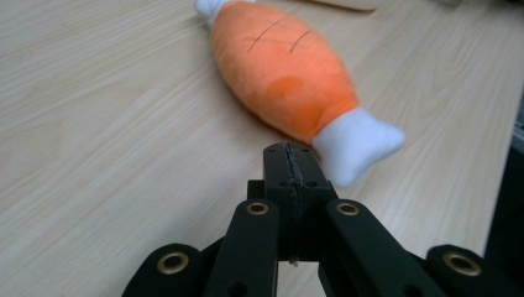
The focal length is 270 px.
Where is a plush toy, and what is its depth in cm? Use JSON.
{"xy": [282, 68], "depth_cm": 15.3}
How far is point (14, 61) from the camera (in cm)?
18.7
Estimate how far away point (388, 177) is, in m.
0.183
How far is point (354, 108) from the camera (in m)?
0.154
